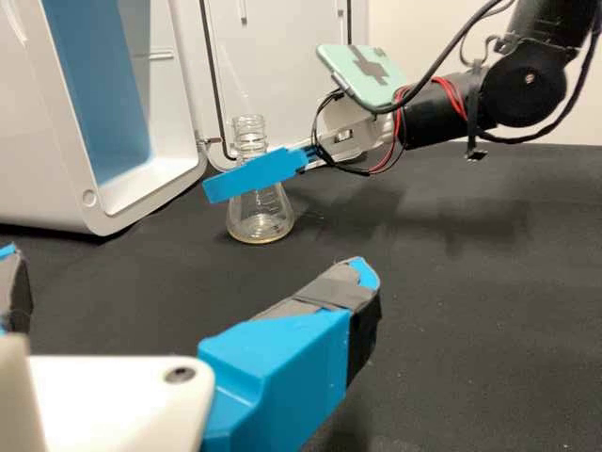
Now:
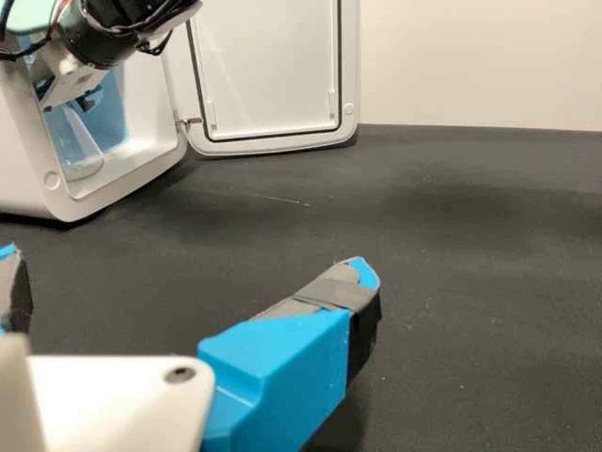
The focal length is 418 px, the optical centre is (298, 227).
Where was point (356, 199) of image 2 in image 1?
[368, 211]
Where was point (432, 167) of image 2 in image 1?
[442, 180]
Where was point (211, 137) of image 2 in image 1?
[229, 155]
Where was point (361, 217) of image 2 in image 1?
[374, 228]
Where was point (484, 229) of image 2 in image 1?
[492, 238]
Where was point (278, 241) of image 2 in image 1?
[295, 251]
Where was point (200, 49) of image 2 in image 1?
[220, 73]
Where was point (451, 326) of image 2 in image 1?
[459, 328]
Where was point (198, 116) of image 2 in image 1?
[218, 136]
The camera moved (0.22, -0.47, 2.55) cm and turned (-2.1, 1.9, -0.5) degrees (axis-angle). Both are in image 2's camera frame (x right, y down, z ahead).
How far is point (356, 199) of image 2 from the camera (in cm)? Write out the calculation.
Match in image 1: (368, 211)
Lens distortion: small
Without the rotation = (368, 211) rotated by (2.1, -1.9, 0.5) degrees = (354, 196)
Disparity in y = 196 - 199 = -3 px, too small to triangulate
Depth ≈ 49.4 cm
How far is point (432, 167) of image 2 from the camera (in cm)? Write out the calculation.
Match in image 1: (442, 180)
Lens distortion: small
Without the rotation = (442, 180) rotated by (2.1, -1.9, 0.5) degrees = (428, 166)
Disparity in x = 428 - 432 = -4 px, too small to triangulate
Depth ≈ 57.2 cm
